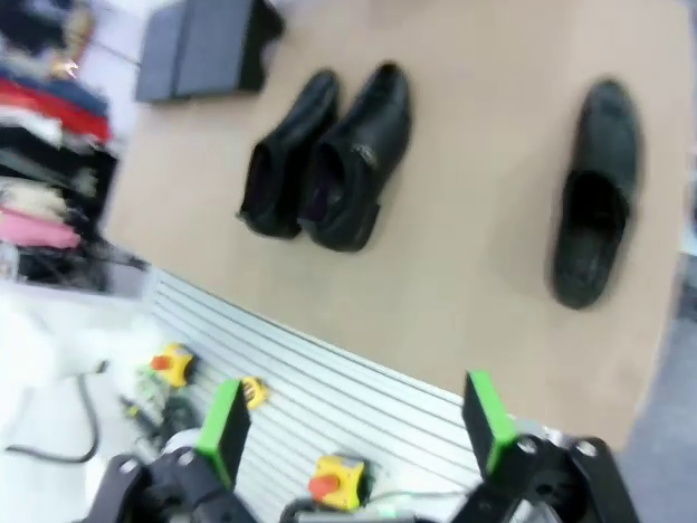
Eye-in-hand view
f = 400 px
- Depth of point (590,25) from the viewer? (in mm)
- Around 401mm.
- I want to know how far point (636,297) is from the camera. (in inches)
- It's about 13.9in away.
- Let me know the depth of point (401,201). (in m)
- Roughly 0.518m from the viewpoint.
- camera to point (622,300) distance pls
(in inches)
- Depth: 14.2in.
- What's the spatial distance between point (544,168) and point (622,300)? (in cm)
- Estimated: 17.4cm.
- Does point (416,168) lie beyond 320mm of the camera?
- yes
